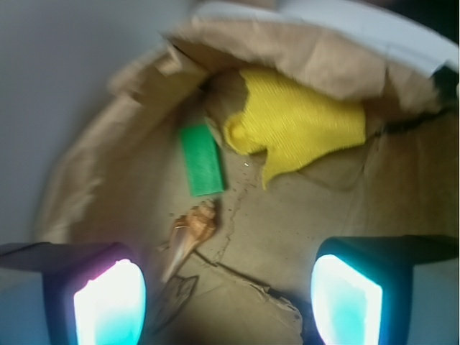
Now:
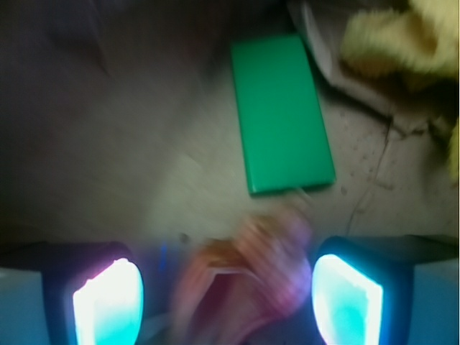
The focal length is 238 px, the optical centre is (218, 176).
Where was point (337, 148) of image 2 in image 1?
[232, 170]
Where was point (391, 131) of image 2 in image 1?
[255, 161]
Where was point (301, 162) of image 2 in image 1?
[210, 184]
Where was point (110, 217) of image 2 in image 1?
[140, 210]
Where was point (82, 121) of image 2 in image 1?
[123, 178]
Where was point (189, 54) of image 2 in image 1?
[161, 133]
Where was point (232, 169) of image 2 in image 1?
[187, 184]
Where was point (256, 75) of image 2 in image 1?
[191, 145]
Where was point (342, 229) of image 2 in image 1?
[233, 206]
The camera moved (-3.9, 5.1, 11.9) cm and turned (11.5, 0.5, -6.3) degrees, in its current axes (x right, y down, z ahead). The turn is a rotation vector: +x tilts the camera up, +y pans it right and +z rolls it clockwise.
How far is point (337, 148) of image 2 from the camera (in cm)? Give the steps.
Match in image 1: (232, 170)
Lens distortion: small
With the camera's turn undone = (232, 170) rotated by (-11.5, -0.5, 6.3) degrees = (228, 220)
Disparity in x = 228 - 337 = -109 px
Pixels from centre = 228 - 218 = 10 px
Depth = (focal length × move right - pixels from centre × move ahead) / disparity = (238 × (-3.9) - 10 × 11.9) / (-109) = (-928.2 - 119) / (-109) = -1047.2 / (-109) = 9.6 cm
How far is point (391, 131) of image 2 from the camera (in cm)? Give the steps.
Match in image 1: (255, 161)
Lens distortion: too large to triangulate
Depth by eye ≈ 9.0 cm
